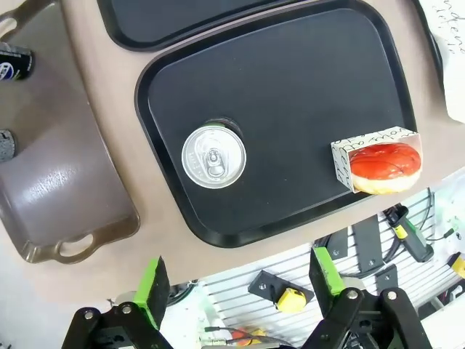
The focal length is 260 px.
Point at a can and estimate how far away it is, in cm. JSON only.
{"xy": [213, 158], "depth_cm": 21.0}
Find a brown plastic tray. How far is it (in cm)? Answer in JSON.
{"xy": [63, 194], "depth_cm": 34.2}
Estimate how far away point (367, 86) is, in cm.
29.7
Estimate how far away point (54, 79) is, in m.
0.291
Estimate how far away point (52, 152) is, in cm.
32.2
